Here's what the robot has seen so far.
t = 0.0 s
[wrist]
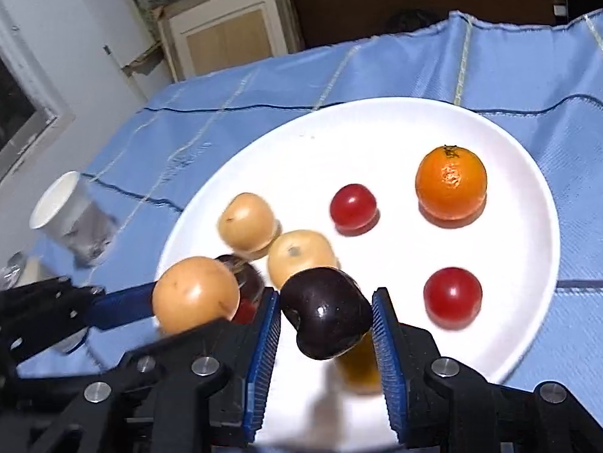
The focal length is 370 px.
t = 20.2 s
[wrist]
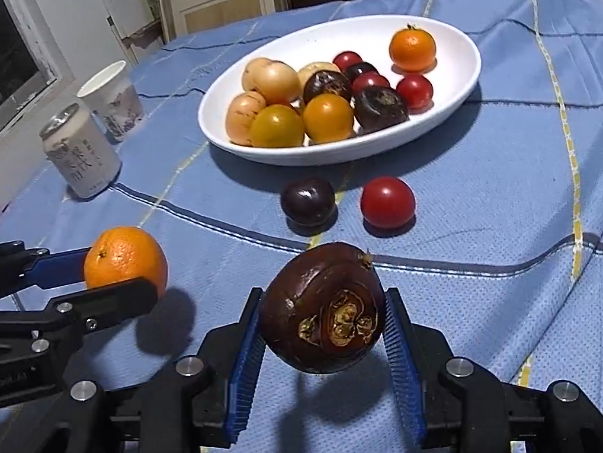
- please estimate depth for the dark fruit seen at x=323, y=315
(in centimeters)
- approx. 10.1 centimetres
